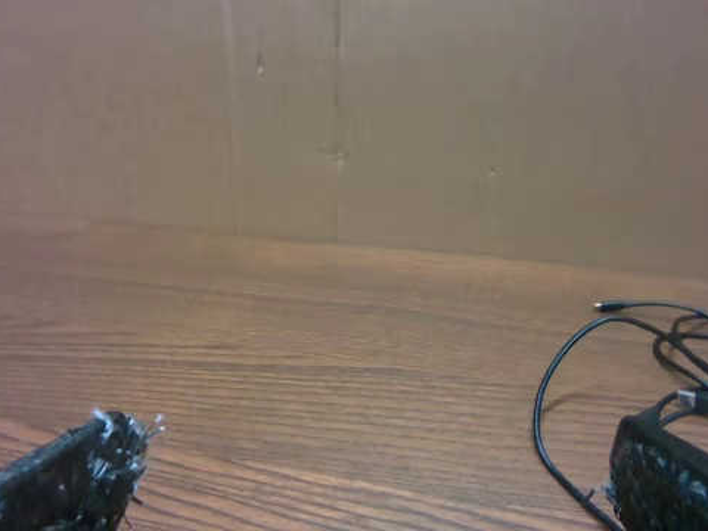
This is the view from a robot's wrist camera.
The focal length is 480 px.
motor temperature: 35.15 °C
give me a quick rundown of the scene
A wood-grain surface with a plain brown panel standing behind it. A dark cable lies loosely coiled on the right, and two dark, frayed-looking gripper fingers poke in at the bottom corners. The middle of the surface is empty.

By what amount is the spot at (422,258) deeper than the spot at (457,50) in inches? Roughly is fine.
3

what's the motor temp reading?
35.15 °C

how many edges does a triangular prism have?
9 edges

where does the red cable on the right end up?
The cable is black, not red.

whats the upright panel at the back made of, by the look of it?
Looks like cardboard.

